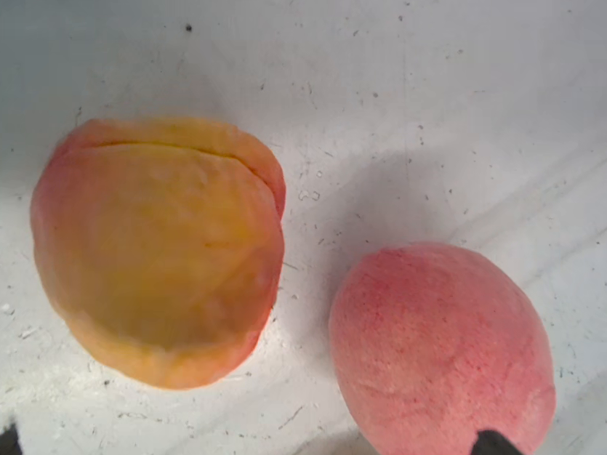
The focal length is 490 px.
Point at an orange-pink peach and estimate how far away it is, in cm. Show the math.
Pixel: (159, 250)
Edges: (33, 251), (284, 255)
Size in the image = √((284 − 33)² + (255 − 251)²) = 251 px
Actual size ≈ 6.2 cm
Distance from the camera = focal length × actual size ÷ size in the image = 490 × 6.2 ÷ 251 = 12.1 cm
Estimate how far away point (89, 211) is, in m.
0.115
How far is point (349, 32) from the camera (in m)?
0.184
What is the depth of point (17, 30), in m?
0.151
